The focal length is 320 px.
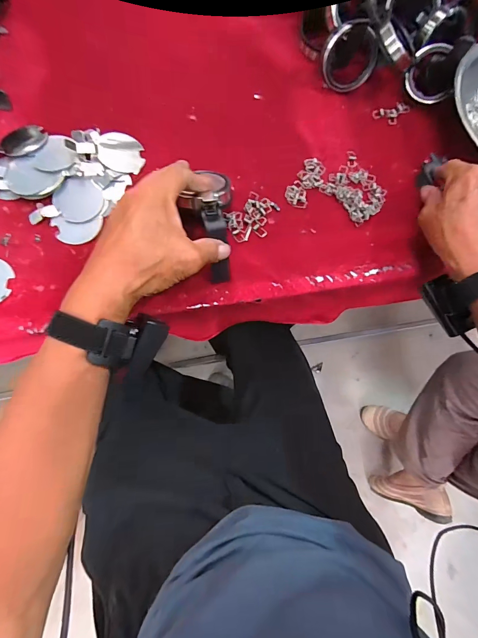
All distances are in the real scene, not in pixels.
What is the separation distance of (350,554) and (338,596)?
7.2 cm

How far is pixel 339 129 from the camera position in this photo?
43.7 cm

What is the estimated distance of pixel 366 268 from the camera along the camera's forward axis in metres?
0.39

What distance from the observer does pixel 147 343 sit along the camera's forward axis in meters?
0.30

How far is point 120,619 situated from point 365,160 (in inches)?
24.61

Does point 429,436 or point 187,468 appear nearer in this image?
point 187,468

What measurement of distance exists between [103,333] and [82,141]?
0.26m

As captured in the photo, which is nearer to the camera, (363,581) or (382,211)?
(363,581)

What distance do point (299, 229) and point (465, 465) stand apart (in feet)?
2.13

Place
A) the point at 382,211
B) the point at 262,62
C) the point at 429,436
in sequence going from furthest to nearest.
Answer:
the point at 429,436, the point at 262,62, the point at 382,211

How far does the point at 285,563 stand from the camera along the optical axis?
1.053 feet

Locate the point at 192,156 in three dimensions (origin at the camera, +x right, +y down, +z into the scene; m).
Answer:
(-0.059, -0.204, 0.404)

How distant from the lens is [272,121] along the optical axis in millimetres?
432

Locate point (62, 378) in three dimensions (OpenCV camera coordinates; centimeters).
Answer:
(-13.0, 4.4, 23.6)

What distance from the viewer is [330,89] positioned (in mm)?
445

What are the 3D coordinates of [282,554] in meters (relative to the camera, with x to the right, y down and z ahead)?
(0.045, 0.243, 0.331)

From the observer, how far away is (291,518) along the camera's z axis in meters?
0.39

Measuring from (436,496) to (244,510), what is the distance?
0.63m

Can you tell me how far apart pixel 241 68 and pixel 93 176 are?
0.26 m

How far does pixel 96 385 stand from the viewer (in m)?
0.25

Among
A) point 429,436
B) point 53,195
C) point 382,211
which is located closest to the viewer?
point 53,195

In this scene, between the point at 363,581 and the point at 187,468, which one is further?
the point at 187,468

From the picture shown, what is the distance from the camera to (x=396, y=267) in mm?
389
